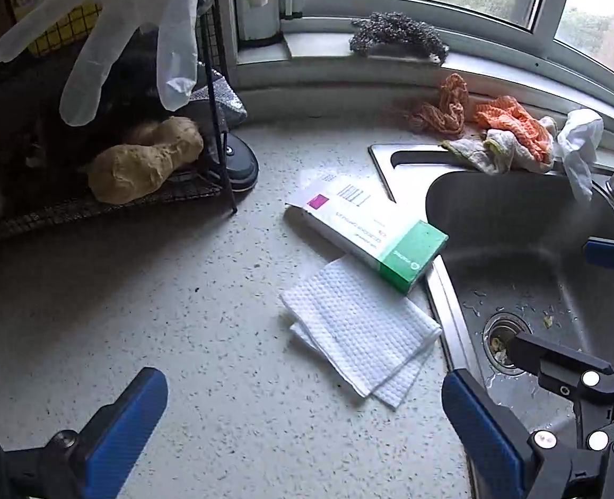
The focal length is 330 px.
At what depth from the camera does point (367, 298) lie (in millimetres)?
226

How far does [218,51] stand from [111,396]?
0.32 meters

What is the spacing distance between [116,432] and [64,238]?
28.1cm

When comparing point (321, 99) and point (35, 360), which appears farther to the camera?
point (321, 99)

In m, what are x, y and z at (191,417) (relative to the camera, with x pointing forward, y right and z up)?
(0.181, -0.075, -0.108)

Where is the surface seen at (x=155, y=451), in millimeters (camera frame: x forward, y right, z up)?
(165, -99, -130)

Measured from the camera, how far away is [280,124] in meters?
0.36

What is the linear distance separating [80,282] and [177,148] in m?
0.15

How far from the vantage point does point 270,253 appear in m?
0.26

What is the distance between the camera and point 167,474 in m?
0.16

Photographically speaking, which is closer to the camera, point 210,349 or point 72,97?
point 72,97

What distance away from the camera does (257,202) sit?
28.8 cm

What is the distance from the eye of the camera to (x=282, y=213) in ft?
0.93

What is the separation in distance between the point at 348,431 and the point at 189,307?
14.3 centimetres

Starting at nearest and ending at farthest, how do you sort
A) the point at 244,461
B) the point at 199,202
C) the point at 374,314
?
1. the point at 244,461
2. the point at 374,314
3. the point at 199,202

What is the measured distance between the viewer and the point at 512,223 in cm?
42.1

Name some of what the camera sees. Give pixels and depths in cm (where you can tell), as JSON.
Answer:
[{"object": "wire rack", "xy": [96, 205]}, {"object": "white-and-green medicine box", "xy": [369, 234], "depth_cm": 23.6}, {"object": "hanging clear glove", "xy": [128, 9]}, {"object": "folded white paper towel", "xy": [359, 330], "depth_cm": 21.4}]

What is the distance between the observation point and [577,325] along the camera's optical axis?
0.41m
